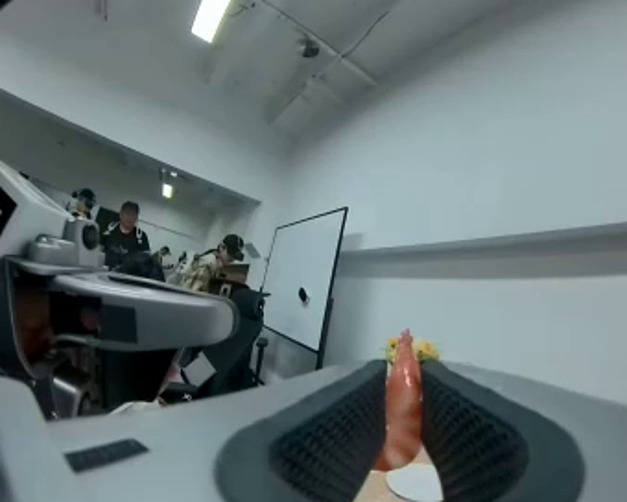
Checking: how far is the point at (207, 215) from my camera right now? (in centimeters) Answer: 680.8 cm
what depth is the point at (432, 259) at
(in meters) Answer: 1.413 m
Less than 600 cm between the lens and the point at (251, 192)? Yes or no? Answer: yes
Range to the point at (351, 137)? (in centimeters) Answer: 231.1 cm
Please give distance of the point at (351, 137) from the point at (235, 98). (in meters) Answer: 1.932 m
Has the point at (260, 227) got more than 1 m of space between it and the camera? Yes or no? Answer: yes
